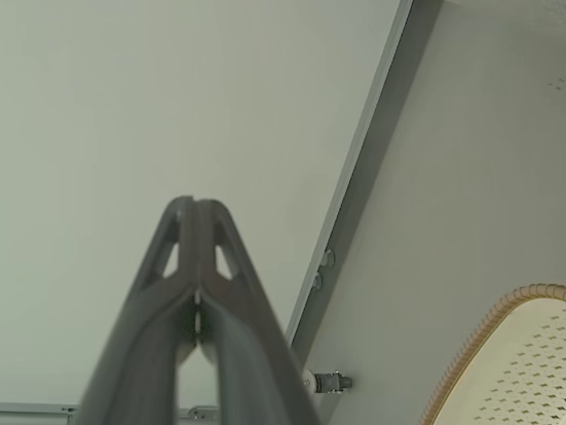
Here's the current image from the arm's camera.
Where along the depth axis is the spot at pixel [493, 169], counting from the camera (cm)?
69.5 cm
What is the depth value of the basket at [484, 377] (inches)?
20.3 in
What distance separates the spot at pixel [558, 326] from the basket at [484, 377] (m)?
0.081 m
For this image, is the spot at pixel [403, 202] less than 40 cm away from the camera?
no
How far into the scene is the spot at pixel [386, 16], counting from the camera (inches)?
30.4 in
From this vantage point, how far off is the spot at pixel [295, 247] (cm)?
94.4 cm
